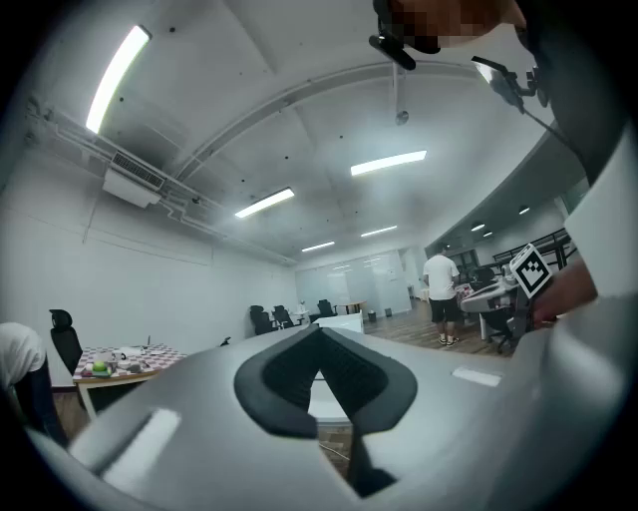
Taking depth into account, pixel column 386, row 334 and pixel column 219, row 172 are 5.31 m apart.
The range offset of pixel column 279, row 276 beyond pixel column 386, row 334 is 2.59 m.
The segment joining pixel column 454, row 214 and pixel column 237, row 221 has a length of 6.04 m.
Taking depth into account, pixel column 203, row 225 and pixel column 279, row 276 are 3.73 m apart.
Looking at pixel column 203, row 225 and pixel column 237, row 221, the camera sits closer to pixel column 203, row 225.
From the viewpoint of this photo, pixel column 395, row 175 is 3.50 m away.
The photo places pixel column 219, row 172 at a depth of 2.52 m.
